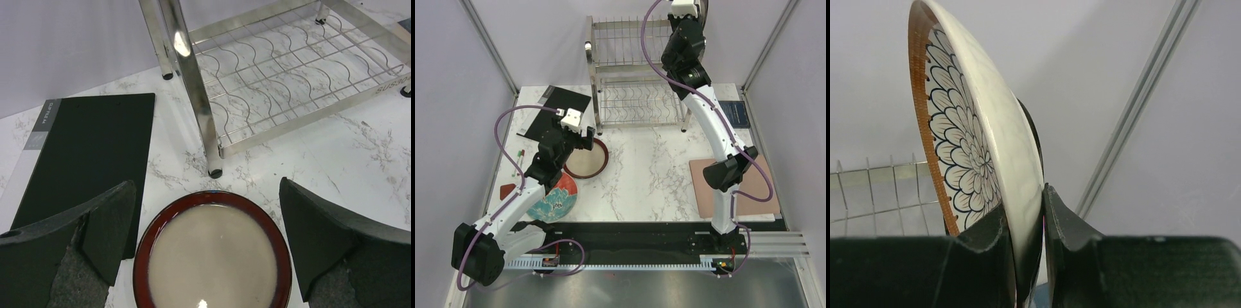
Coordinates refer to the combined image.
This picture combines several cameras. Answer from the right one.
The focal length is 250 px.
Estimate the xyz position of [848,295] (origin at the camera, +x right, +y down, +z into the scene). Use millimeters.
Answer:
(-23, 17, 31)

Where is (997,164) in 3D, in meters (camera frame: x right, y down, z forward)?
(-0.013, 0.004, 0.090)

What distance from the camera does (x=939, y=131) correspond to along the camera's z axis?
228 millimetres

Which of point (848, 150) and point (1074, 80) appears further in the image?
point (1074, 80)

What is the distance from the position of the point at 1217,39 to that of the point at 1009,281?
1.719 feet

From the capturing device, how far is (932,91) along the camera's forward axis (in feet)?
0.694

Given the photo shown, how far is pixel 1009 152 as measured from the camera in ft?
0.323

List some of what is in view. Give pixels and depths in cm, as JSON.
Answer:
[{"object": "plate", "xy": [968, 141], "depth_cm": 22.8}]

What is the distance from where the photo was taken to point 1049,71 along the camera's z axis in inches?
16.62

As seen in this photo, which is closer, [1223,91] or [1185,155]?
[1223,91]

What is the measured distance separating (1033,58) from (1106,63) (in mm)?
156

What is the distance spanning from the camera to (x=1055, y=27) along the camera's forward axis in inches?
14.97

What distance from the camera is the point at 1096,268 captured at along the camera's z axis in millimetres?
34

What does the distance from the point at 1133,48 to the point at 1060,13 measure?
0.595 ft

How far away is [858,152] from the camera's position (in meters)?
0.352

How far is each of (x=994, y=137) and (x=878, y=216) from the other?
46.1 centimetres

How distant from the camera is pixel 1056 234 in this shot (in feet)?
0.251

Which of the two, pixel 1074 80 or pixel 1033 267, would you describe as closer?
pixel 1033 267
